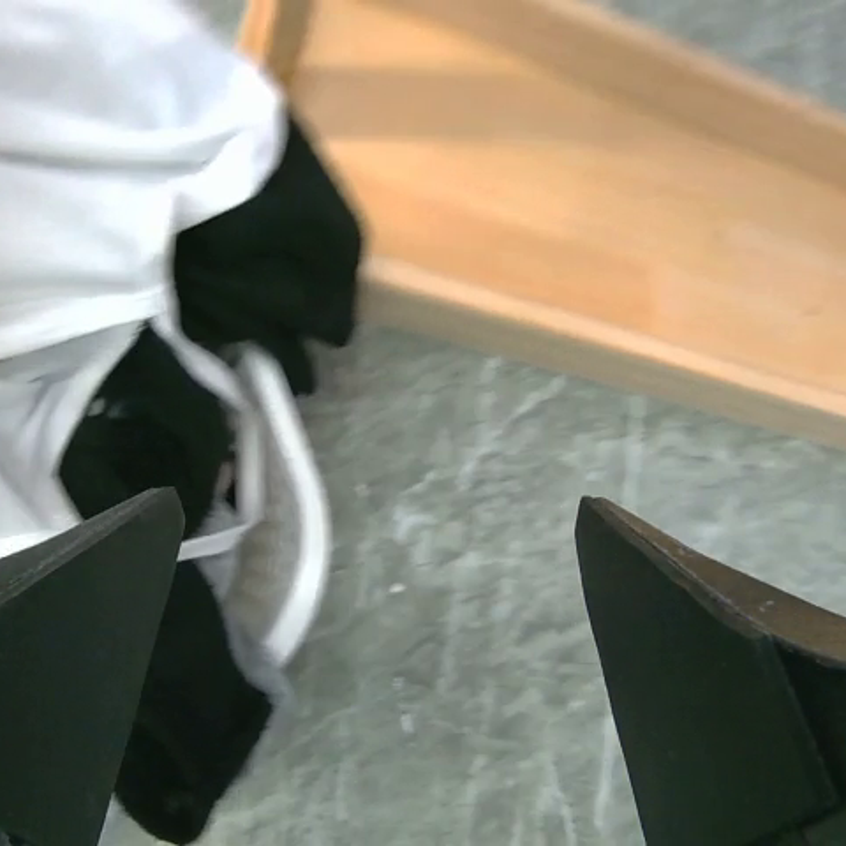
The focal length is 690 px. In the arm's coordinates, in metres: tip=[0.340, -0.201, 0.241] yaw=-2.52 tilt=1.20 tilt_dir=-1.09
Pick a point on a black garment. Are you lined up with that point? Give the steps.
Black garment: at (263, 272)
Where the gripper would land if lowered straight down: (270, 566)
Error right in the picture ≈ -0.018 m
Error up in the picture ≈ 0.107 m
Picture right, in the arm's axes = (cos(yaw), sin(yaw)) = (cos(-2.52), sin(-2.52)) = (-0.813, -0.582)
Picture up, in the arm's axes = (-sin(yaw), cos(yaw)) = (0.582, -0.813)
Move = error right * picture right + error up * picture up = -0.018 * (-0.813, -0.582) + 0.107 * (0.582, -0.813) = (0.077, -0.077) m
New position = tip + move = (0.340, -0.201) + (0.077, -0.077) = (0.417, -0.278) m
Length of the move = sqrt(0.077^2 + (-0.077)^2) = 0.109 m
Lined up (within 0.02 m)? 0.109 >= 0.02, so no
